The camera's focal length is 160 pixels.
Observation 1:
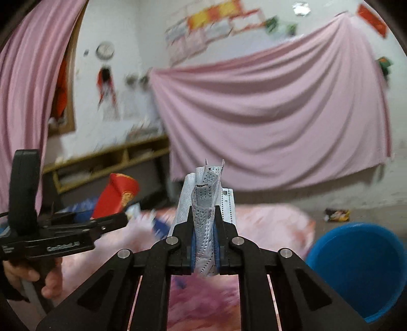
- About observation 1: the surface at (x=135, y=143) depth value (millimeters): 1036
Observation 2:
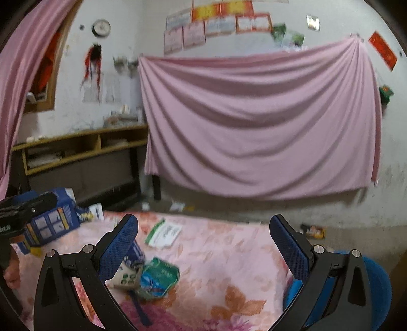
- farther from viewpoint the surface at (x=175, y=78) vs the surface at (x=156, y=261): surface at (x=175, y=78)
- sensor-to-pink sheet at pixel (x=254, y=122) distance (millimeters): 923
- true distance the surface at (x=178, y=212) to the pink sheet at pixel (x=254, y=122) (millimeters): 914
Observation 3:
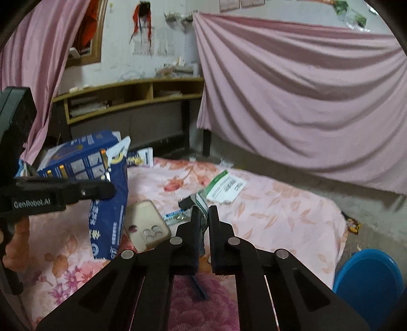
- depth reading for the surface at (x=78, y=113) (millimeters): 578
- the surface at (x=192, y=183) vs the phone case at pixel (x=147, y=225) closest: phone case at pixel (x=147, y=225)
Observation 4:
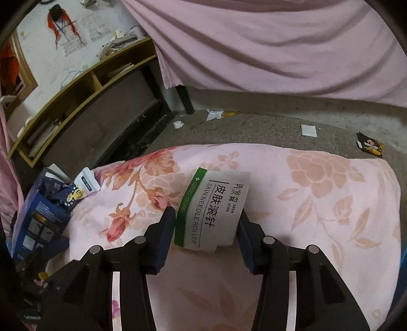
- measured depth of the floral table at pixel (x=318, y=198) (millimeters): 99
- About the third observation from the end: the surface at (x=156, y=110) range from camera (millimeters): 1119
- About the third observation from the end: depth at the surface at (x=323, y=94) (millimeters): 677
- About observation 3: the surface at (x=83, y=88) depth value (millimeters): 533
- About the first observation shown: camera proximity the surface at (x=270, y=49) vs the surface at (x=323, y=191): surface at (x=270, y=49)
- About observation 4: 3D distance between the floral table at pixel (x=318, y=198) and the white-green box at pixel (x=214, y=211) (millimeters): 85
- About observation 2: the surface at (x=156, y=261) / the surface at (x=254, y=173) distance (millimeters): 874
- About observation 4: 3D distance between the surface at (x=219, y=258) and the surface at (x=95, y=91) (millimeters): 907
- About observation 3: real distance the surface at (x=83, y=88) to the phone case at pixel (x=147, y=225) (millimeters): 792
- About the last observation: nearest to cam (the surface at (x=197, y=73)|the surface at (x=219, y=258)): surface at (x=219, y=258)
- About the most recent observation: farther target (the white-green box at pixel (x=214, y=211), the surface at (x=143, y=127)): surface at (x=143, y=127)
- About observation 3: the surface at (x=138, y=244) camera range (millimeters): 156
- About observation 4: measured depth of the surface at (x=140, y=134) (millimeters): 1210
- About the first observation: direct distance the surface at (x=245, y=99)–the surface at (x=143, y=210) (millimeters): 1322
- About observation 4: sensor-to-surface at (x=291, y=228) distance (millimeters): 99
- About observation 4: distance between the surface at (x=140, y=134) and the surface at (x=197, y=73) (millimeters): 688
